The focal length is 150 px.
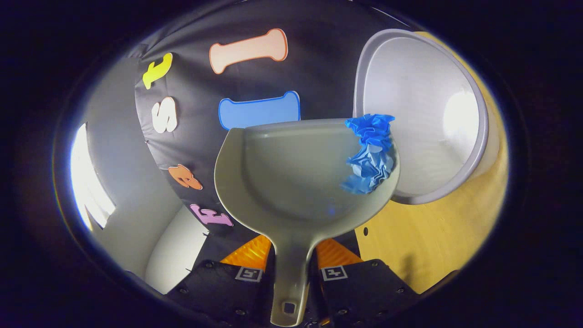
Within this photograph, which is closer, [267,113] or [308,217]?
[308,217]

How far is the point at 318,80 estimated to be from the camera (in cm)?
46.8

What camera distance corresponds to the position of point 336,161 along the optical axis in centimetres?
16.4

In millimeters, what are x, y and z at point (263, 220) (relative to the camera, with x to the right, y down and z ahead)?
(-30, 63, 141)

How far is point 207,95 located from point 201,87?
6.8cm

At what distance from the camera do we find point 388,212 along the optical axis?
44.9cm

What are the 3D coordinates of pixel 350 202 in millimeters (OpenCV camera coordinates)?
(62, 42, 144)

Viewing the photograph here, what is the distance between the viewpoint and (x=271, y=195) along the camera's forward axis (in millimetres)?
166

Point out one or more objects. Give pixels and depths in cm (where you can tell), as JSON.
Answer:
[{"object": "white garbage bin", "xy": [419, 114]}, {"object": "pale dustpan", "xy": [291, 177], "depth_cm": 16.9}]

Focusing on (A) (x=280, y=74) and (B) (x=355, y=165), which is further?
(A) (x=280, y=74)

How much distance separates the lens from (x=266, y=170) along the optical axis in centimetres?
17.8

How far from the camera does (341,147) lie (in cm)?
16.8

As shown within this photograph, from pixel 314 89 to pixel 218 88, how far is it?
41.6 cm

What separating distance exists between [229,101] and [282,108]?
235 mm

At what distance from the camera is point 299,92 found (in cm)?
49.9

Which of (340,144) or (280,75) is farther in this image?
(280,75)

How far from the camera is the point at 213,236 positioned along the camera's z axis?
1.020 meters

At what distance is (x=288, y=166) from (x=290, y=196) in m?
0.041
